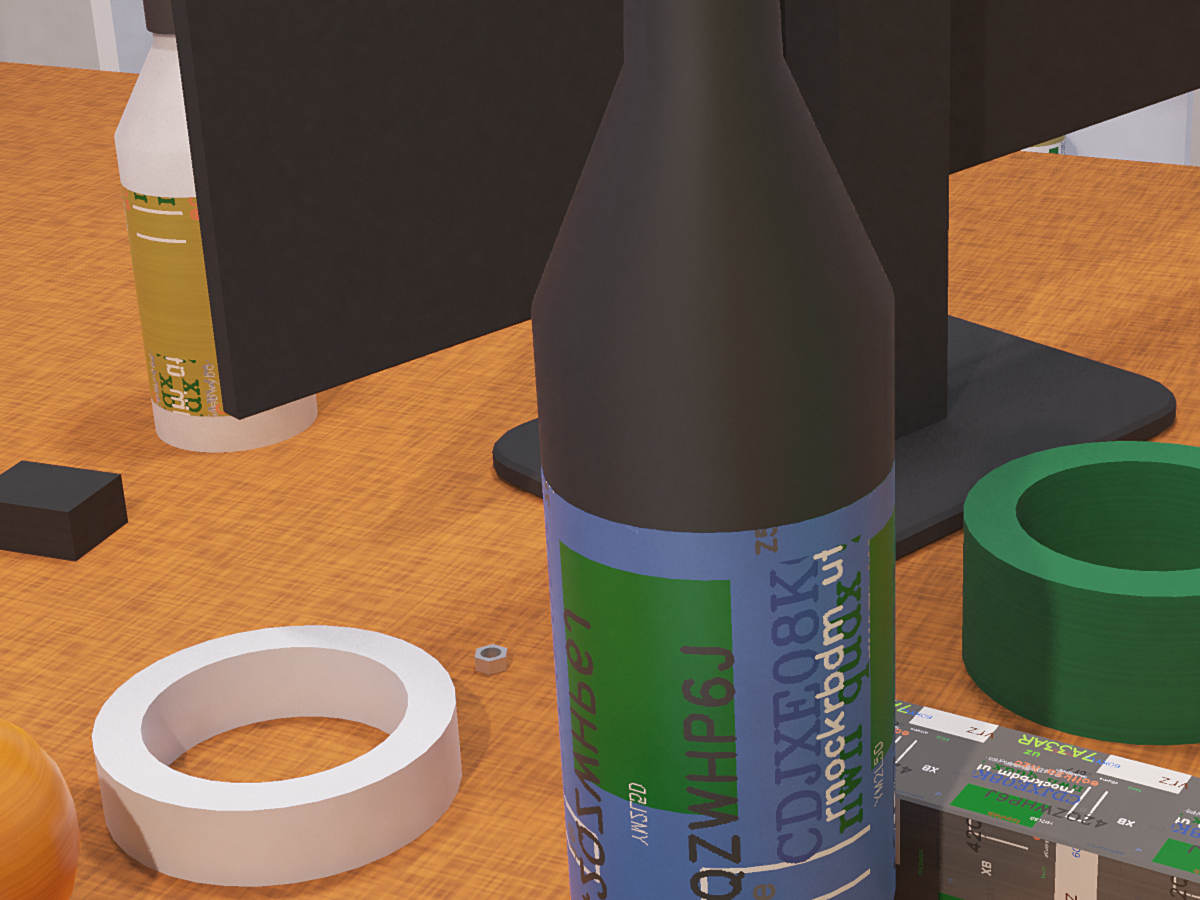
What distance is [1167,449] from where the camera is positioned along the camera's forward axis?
73.8cm

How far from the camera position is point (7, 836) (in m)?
0.563

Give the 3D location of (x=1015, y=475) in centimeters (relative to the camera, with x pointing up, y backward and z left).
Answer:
(-0.8, -72.6, -12.9)

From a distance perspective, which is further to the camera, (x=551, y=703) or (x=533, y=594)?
(x=533, y=594)

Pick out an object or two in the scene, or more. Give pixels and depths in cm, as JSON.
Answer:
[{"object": "nut", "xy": [491, 659], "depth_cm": 72.5}]

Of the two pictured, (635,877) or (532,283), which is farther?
(532,283)

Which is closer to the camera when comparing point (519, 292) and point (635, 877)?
point (635, 877)

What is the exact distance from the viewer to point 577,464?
0.478 meters

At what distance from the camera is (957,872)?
57.3 centimetres

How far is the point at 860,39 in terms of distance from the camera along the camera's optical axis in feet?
2.552

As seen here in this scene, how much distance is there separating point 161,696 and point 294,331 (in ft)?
0.374

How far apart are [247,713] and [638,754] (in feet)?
0.782

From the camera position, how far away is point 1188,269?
1.025 metres

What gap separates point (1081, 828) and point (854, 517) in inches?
4.94

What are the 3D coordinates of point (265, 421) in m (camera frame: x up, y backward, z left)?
(0.011, -0.896, 0.128)

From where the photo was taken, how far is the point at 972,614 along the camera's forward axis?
2.296ft

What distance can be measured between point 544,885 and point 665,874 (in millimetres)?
121

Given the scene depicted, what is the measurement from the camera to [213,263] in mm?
670
